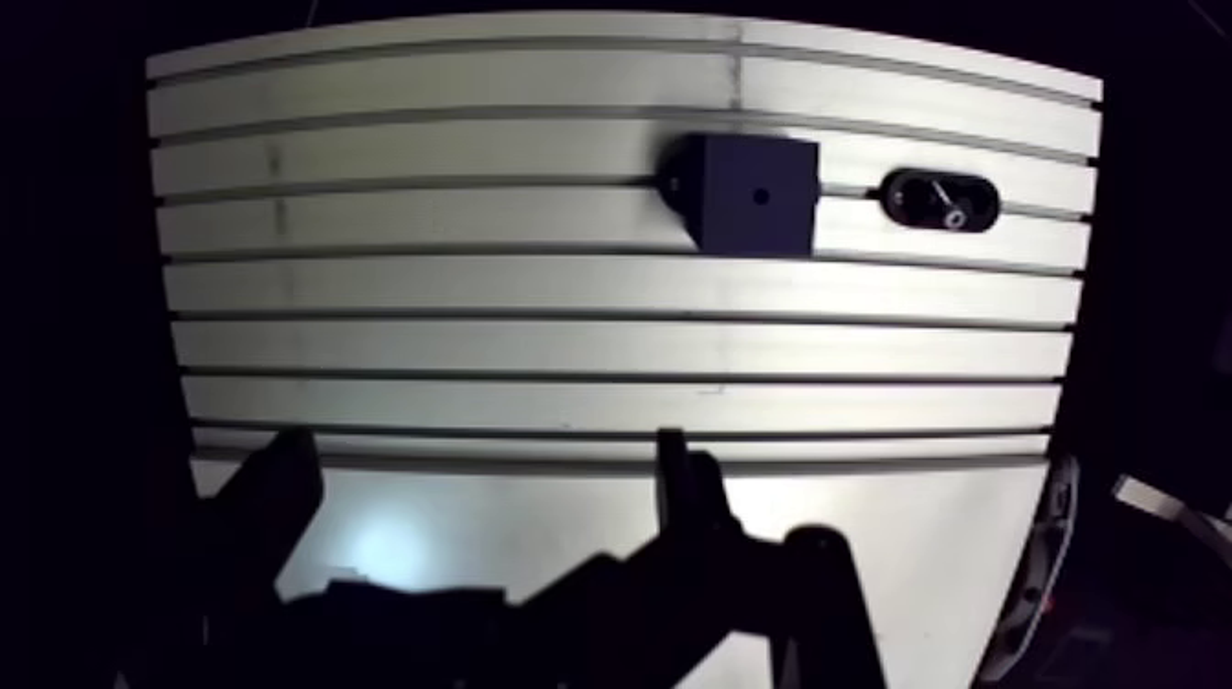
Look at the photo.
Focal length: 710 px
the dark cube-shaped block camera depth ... 16.7 inches.
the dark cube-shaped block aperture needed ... 3.0 inches.
